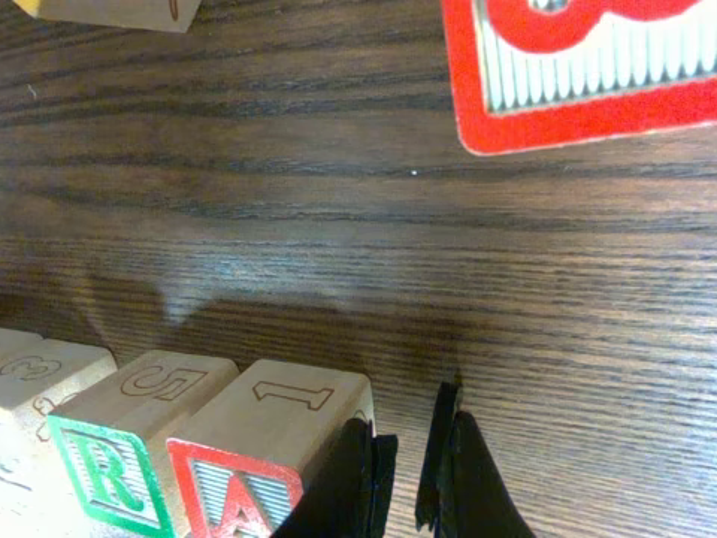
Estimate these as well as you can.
In this image, the depth of the block at pixel 256,447 is roughly 85mm.
Looking at point 111,459 and point 716,450, the one further back is point 111,459.
The camera is separated from point 593,224 by 77mm.
The direct distance between point 29,320 and the block at pixel 256,447 works out to 111mm.
From the viewpoint of this photo, point 29,320 is 155mm away.
Of point 442,426 and point 202,251, the lower depth value goes to point 442,426.
Measured from the camera, point 611,480 is 91mm away.
